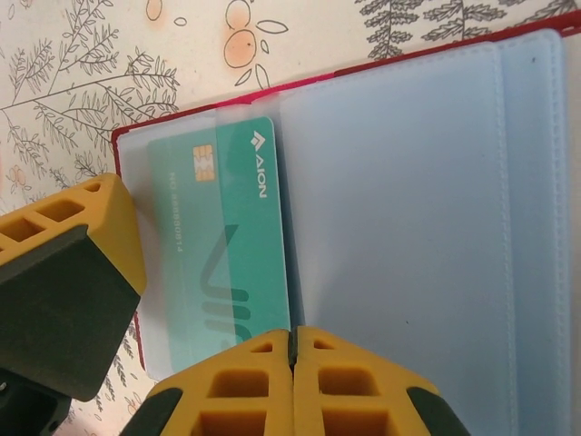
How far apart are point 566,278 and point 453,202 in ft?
0.091

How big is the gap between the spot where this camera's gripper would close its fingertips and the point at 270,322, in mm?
19

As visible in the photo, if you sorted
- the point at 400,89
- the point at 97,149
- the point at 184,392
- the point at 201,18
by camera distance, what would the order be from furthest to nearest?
the point at 97,149
the point at 201,18
the point at 400,89
the point at 184,392

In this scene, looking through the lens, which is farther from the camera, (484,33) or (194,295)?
(194,295)

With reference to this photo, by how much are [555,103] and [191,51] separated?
0.347 ft

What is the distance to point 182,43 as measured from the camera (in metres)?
0.122

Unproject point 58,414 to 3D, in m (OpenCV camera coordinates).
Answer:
(-0.071, 0.060, 0.108)

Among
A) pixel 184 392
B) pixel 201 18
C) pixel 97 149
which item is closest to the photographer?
pixel 184 392

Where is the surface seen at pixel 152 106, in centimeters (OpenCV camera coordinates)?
(-5.3, -4.2, 13.5)

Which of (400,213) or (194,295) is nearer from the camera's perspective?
(400,213)

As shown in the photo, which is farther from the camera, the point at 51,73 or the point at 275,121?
the point at 51,73

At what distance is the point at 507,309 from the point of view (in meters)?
0.082

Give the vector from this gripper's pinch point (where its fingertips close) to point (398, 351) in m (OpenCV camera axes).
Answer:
(0.029, 0.003, 0.004)

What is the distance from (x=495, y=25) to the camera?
0.247 feet

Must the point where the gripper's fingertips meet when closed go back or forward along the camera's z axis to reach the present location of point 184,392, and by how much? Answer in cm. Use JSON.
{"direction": "back", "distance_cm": 3.1}

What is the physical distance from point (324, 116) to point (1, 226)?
0.091 meters

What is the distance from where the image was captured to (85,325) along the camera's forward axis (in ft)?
0.333

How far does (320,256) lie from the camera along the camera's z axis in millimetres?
105

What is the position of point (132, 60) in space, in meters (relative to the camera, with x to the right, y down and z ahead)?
(-0.061, -0.061, 0.137)

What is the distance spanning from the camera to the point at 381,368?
7.0cm

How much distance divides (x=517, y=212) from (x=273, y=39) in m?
0.079

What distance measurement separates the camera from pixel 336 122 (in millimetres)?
97

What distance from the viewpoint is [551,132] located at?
7.3 centimetres

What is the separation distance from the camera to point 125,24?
0.445ft

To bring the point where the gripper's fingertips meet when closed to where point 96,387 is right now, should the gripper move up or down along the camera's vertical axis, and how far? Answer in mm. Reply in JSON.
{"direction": "down", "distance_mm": 19}

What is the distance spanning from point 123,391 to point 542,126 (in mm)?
209

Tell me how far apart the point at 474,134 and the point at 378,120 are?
23mm
